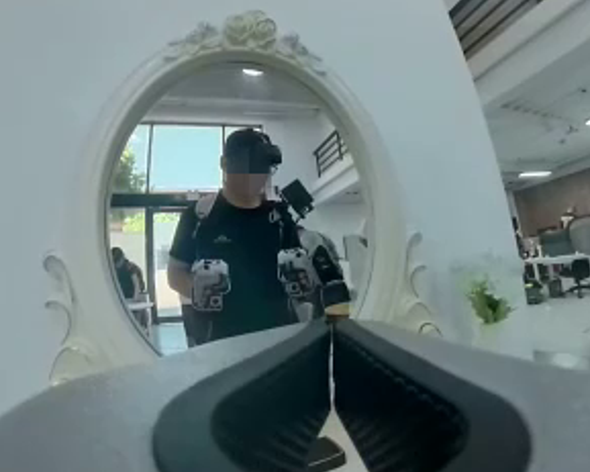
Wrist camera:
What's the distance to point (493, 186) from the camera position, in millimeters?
The camera is 707 millimeters from point (493, 186).
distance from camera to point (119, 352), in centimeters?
That's 41.3 centimeters.
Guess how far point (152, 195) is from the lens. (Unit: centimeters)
49.0 centimeters from the camera.
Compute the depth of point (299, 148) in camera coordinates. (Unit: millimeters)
The camera is 572 millimeters from point (299, 148).
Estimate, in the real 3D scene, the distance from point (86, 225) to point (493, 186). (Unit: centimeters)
Just about 87.7 centimeters.
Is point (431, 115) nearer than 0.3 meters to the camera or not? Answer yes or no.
No.
